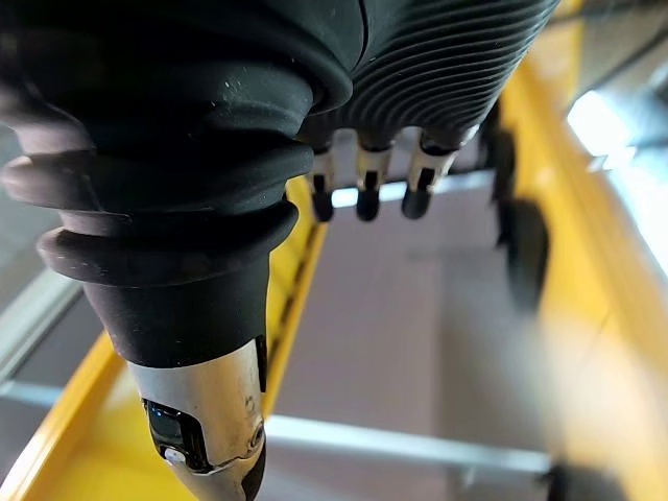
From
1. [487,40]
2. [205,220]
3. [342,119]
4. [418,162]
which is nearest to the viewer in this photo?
[205,220]

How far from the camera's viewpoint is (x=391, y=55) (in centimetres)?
8.0

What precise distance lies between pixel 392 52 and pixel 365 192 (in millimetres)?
92

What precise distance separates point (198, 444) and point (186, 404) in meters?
0.012

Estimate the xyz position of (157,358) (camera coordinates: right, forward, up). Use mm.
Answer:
(-36, 68, -21)

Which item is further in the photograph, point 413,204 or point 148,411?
point 413,204

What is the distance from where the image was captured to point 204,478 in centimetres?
7.8

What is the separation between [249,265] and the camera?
66mm

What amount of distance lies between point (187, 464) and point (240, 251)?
0.187 feet

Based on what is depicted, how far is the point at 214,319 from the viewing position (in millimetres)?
66

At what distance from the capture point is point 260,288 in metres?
0.073

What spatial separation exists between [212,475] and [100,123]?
0.080m

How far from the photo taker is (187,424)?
7.3 centimetres

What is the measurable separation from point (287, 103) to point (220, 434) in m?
0.078

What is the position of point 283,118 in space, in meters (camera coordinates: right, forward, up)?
(-0.009, 0.066, 0.030)

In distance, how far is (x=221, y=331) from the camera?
0.226 ft

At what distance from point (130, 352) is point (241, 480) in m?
0.045

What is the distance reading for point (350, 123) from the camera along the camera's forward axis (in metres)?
0.107

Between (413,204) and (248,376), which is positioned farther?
(413,204)

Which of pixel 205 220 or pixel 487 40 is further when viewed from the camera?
pixel 487 40

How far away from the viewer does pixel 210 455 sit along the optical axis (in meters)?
0.077

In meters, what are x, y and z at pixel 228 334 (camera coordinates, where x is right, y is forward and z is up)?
(-0.022, 0.070, -0.016)

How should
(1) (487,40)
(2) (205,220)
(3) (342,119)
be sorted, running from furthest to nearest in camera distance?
(3) (342,119) > (1) (487,40) > (2) (205,220)
